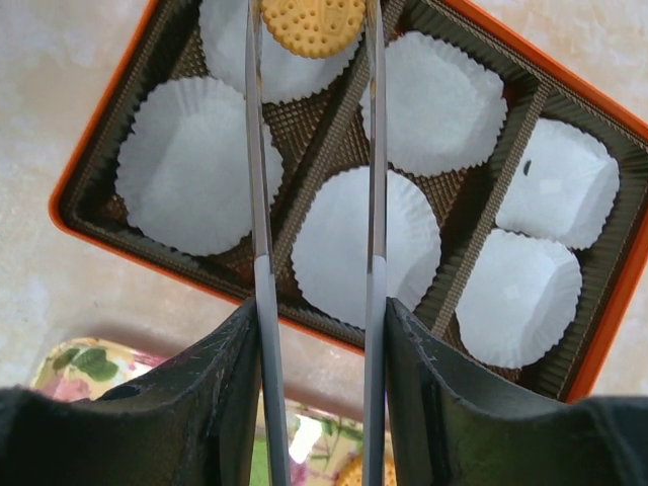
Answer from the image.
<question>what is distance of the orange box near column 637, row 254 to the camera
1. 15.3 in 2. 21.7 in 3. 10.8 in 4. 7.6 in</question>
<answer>3</answer>
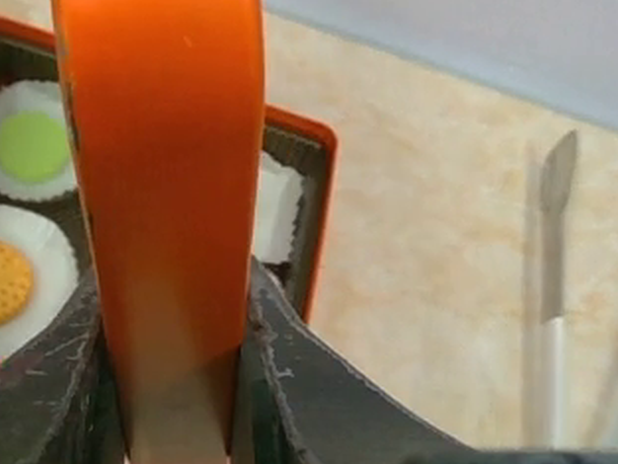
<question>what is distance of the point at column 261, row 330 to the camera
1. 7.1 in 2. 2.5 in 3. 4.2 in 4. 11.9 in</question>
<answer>3</answer>
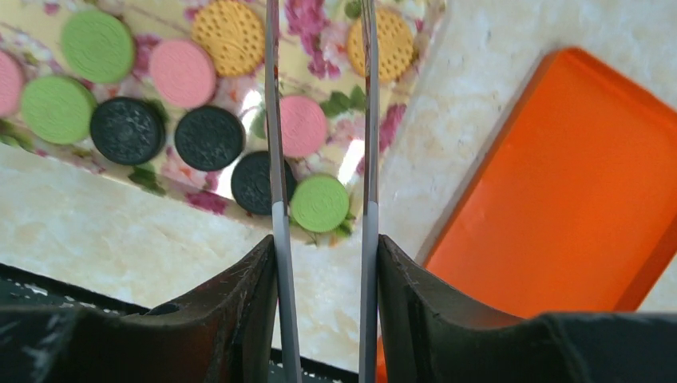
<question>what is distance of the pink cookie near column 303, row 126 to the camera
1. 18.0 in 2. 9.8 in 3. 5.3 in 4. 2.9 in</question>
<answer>2</answer>
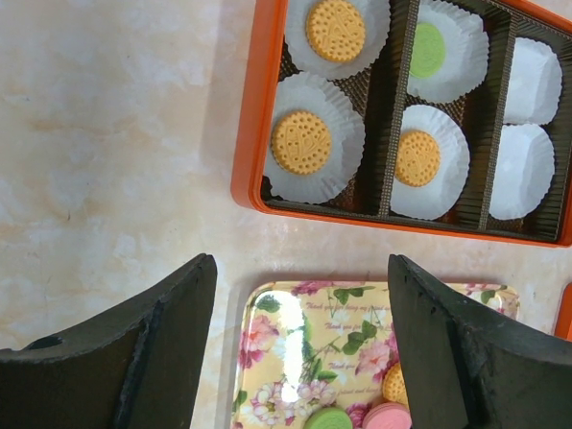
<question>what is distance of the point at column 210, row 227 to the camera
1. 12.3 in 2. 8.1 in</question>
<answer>1</answer>
